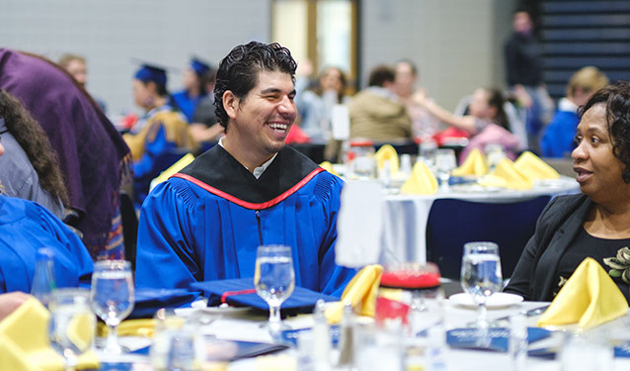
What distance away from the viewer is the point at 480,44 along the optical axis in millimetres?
14919

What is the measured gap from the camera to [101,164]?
4.04m

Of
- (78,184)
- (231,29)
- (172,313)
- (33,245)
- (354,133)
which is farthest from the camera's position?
(231,29)

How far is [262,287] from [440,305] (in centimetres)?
47

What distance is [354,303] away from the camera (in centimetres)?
212

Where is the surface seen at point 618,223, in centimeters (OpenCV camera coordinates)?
(87, 11, 282)

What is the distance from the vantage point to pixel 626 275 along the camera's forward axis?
2692 mm

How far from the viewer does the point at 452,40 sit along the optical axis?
578 inches

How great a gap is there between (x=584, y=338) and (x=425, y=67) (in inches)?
519

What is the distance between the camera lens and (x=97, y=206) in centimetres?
405

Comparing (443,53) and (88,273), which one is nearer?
(88,273)

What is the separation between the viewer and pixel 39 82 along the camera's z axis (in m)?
3.87

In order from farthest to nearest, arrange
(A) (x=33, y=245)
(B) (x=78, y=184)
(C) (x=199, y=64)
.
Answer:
(C) (x=199, y=64)
(B) (x=78, y=184)
(A) (x=33, y=245)

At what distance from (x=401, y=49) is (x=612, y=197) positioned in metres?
11.6

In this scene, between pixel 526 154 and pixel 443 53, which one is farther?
pixel 443 53

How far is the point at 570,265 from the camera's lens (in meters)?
2.77

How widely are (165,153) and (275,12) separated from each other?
7.15 meters

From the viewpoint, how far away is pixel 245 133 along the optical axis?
290 centimetres

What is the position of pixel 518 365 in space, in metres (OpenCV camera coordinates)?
(0.37, 0.32, 1.78)

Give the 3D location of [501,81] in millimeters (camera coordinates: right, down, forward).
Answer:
(2879, -1606, 15147)

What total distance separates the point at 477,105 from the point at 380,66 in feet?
3.62

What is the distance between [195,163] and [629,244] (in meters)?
1.26

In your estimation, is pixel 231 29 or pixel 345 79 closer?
pixel 345 79
